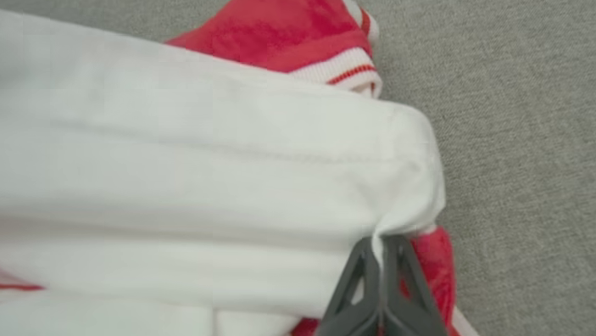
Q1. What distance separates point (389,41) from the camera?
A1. 6.7 inches.

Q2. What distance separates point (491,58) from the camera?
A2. 5.9 inches.

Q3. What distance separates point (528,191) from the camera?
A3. 4.7 inches.

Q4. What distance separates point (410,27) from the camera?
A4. 6.8 inches.

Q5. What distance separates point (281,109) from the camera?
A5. 5.1 inches.

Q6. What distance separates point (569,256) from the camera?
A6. 4.1 inches.

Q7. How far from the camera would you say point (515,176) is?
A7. 4.8 inches.

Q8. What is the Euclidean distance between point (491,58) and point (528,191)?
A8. 2.3 inches.

